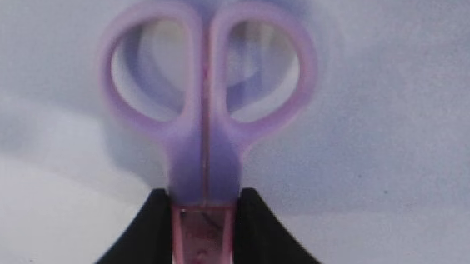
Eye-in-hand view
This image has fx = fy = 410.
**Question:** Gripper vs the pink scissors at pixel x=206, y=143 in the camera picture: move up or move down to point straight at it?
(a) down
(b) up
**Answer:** (b) up

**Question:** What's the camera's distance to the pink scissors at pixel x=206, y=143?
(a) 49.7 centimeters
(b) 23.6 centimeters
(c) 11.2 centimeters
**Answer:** (c) 11.2 centimeters

